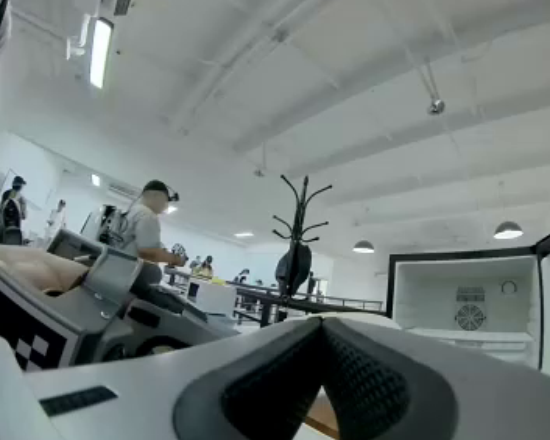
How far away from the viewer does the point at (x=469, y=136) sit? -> around 3.39 m
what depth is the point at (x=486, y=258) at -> around 0.59 m
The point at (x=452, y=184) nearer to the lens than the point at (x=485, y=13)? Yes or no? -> no
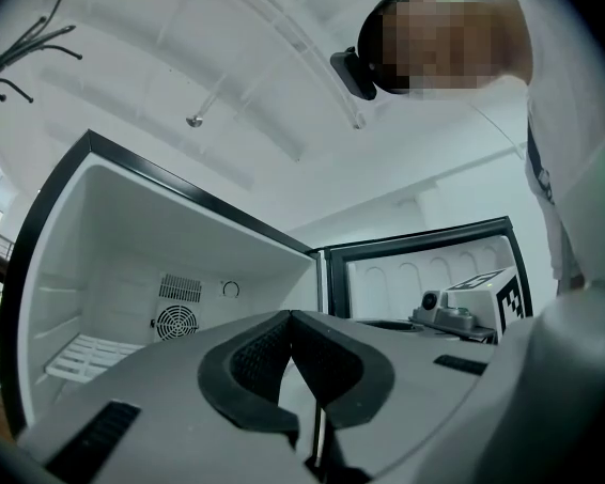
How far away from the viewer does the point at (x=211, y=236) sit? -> around 0.23 m
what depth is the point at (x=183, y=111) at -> around 2.13 m
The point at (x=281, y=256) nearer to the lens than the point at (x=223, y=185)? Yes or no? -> yes
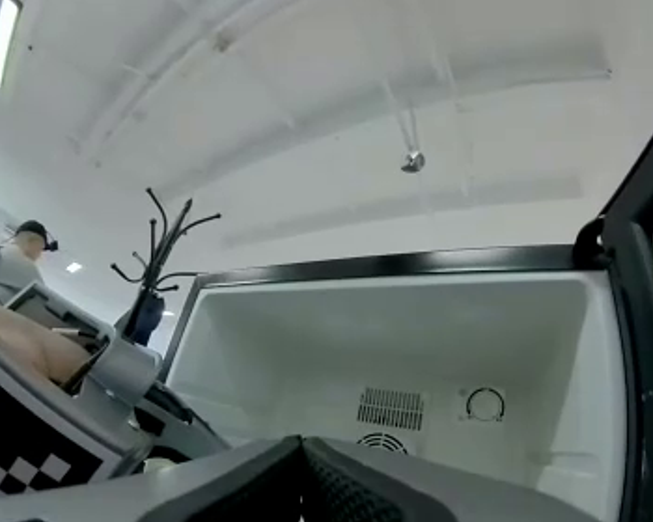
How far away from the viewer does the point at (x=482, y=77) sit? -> around 2.68 m
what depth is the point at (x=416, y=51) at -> around 2.62 m
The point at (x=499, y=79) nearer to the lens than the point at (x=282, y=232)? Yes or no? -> yes
